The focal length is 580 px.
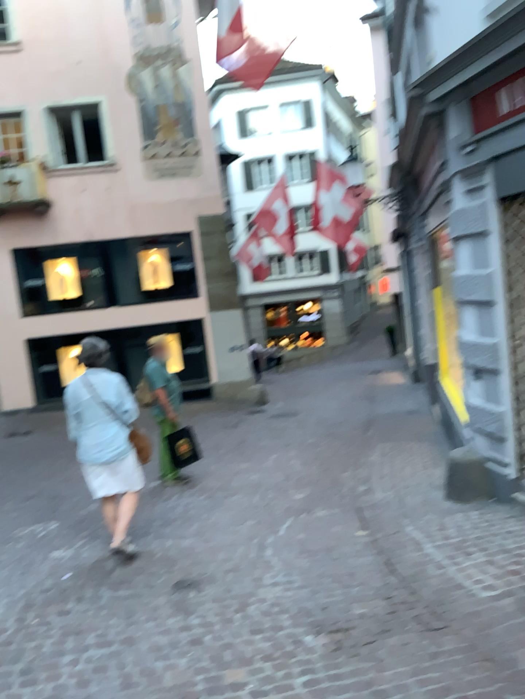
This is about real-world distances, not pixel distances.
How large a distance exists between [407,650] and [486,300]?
2.84 meters

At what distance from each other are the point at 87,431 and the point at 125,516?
69cm

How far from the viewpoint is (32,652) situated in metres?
3.06

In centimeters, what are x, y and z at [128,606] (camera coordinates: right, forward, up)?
(-78, 344, -156)

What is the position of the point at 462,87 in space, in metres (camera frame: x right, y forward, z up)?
(1.41, 4.09, 1.79)

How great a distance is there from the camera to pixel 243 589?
3.44 meters

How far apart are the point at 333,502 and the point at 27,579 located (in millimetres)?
2351

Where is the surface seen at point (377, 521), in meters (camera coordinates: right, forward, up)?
(0.84, 4.23, -1.31)

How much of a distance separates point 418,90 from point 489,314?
1824 mm

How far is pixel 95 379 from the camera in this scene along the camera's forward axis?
14.1 ft

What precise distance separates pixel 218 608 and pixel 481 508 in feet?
6.80

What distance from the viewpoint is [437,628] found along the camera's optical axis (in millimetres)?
2820

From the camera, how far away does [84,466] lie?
4.29 meters

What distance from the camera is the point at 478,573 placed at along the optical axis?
3.41m

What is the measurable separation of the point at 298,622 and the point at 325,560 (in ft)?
2.45

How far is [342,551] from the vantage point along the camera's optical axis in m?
3.84

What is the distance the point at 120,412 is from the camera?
4.34 m

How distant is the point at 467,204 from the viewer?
453 centimetres
